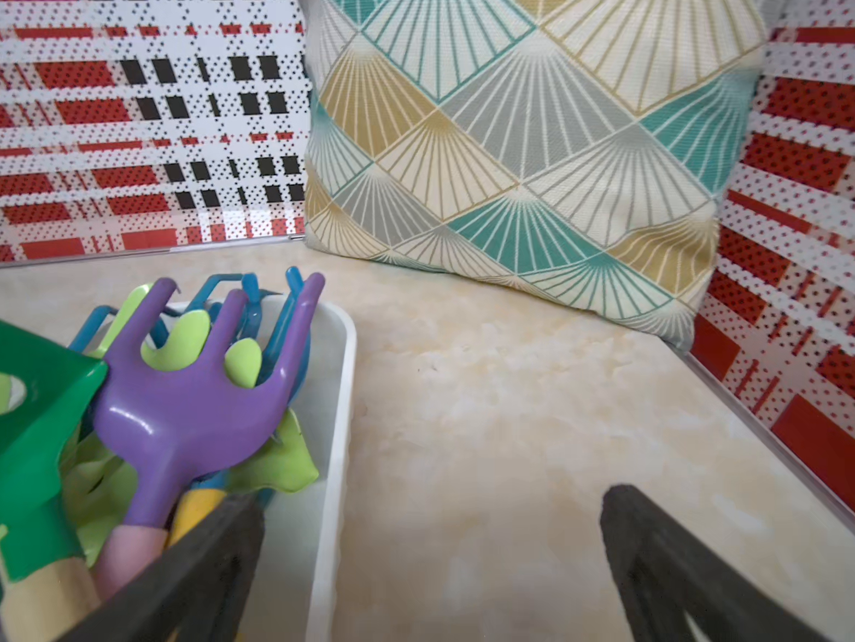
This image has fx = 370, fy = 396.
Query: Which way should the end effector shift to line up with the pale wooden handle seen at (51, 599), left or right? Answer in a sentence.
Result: I'm going with left.
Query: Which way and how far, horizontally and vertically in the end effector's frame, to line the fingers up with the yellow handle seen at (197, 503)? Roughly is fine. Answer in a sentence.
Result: Go 9 cm left and 4 cm down.
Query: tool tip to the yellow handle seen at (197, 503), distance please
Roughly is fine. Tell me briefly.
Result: About 10 cm.
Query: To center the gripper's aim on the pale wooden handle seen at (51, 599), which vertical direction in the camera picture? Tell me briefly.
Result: Down from the camera's view.
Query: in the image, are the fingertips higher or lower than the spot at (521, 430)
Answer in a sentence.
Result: In the image, the fingertips appear lower than the spot at (521, 430).
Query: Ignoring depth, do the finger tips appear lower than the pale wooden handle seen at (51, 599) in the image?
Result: No.
